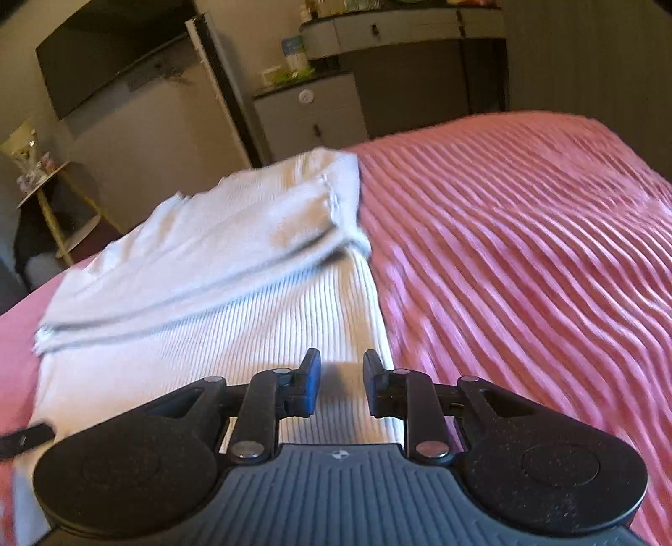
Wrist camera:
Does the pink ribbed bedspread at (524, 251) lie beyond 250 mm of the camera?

no

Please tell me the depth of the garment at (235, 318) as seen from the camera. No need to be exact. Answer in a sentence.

It's 202 mm away.

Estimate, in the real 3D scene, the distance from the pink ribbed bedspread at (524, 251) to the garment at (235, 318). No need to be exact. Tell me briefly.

Around 198 mm, point to point.

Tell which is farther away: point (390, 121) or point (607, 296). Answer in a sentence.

That would be point (390, 121).

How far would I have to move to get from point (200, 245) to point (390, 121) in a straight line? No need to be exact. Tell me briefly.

Looks like 1568 mm.

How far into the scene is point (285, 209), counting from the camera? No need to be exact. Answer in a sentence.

It's roughly 269 mm from the lens.

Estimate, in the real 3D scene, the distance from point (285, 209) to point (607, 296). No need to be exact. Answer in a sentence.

That's roughly 258 mm.

